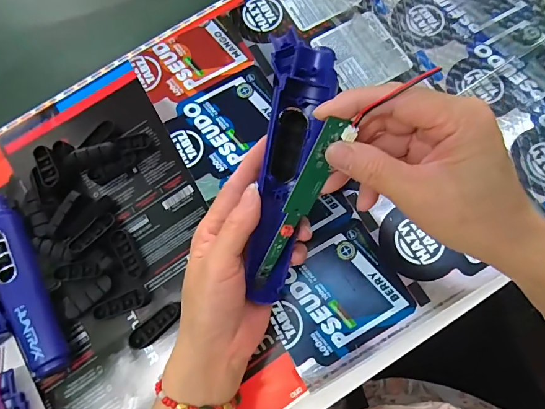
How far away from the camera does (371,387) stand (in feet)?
1.299

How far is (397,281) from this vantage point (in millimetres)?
323

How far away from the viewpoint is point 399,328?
1.018 feet

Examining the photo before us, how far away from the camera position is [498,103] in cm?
36.6

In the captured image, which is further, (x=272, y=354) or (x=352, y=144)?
(x=272, y=354)

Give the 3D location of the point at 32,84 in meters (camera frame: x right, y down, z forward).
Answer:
(-0.299, -0.149, 0.472)

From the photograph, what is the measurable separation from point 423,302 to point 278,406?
0.488 ft

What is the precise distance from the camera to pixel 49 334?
1.052 feet

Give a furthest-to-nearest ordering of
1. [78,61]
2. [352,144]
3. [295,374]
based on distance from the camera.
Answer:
[78,61], [295,374], [352,144]

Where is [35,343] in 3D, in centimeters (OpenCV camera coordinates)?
(-19.4, 11.4, 31.1)

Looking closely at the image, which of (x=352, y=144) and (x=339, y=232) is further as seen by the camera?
(x=339, y=232)

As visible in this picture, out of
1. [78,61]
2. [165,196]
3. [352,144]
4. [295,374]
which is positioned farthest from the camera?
[78,61]

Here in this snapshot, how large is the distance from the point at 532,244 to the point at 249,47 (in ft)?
1.060

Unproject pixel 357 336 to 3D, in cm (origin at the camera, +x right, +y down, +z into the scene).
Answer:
(7.1, 11.1, 31.2)

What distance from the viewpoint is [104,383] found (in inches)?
12.84

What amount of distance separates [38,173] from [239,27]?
0.827 feet

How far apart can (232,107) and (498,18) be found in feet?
0.979

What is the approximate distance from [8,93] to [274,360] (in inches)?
17.61

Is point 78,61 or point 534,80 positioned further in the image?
point 78,61

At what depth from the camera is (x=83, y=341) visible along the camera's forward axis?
33.8 cm

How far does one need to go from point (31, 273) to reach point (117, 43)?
0.988 feet

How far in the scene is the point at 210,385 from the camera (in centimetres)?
25.0

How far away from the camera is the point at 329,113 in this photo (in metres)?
0.198
